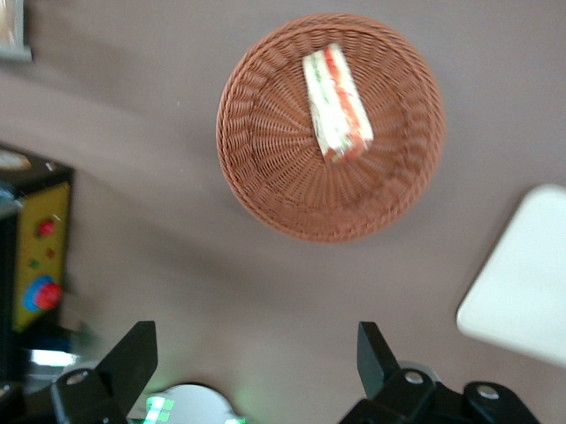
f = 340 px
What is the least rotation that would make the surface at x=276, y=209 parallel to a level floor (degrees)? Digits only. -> 57
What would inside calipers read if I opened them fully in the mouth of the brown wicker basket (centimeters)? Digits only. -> 27.5
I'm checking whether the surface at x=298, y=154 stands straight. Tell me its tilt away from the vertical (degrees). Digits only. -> 89
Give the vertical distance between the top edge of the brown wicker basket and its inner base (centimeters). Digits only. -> 4.8
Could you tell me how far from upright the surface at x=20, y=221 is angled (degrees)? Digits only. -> 1
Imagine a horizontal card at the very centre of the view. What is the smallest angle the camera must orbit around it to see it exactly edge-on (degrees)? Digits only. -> 71
